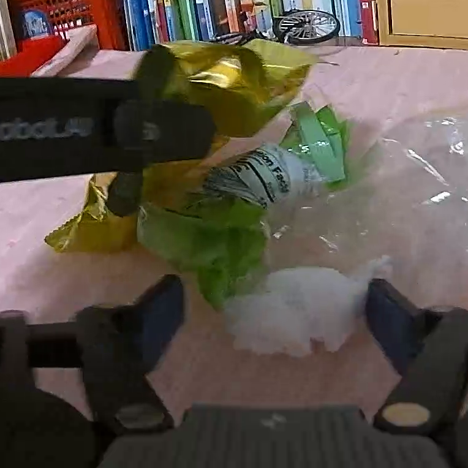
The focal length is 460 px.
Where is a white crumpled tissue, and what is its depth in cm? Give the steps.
Pixel: (296, 315)
Opposite edges: (224, 321), (364, 304)
Size in pixels = √((364 − 224)² + (321 − 304)²) = 141 px
Physical size ≈ 4.4 cm
Depth = focal length × physical size ÷ size in pixels = 460 × 4.4 ÷ 141 = 14.4 cm
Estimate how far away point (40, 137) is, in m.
0.078
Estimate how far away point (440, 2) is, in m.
0.455
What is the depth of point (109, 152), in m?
0.094
